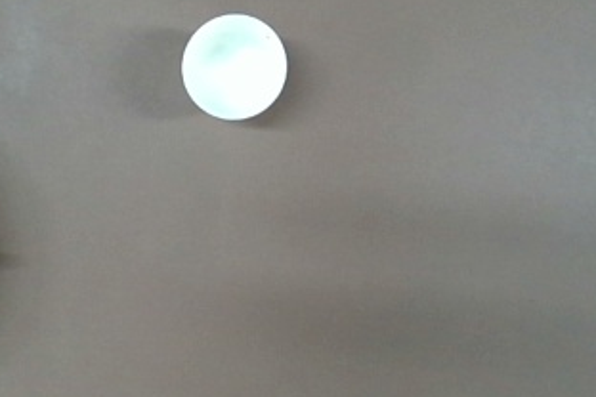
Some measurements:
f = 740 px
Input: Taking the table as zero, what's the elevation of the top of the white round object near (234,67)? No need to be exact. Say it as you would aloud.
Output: eight centimetres
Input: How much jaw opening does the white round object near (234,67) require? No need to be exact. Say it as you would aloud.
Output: eight centimetres
